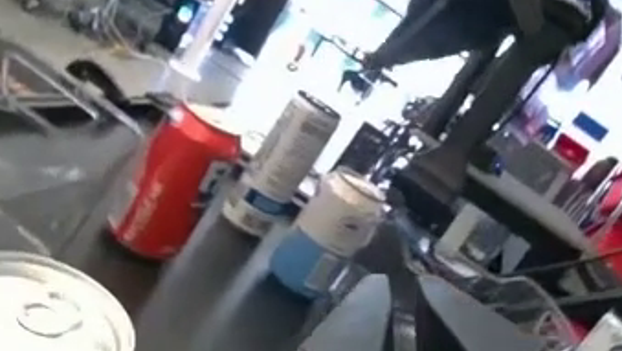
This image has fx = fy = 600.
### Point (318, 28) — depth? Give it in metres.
~4.44 m

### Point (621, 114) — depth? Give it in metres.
~4.22 m

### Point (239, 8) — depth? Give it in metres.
~4.44 m

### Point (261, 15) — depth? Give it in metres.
~4.44 m

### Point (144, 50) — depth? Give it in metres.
~4.24 m

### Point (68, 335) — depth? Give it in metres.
~0.16 m

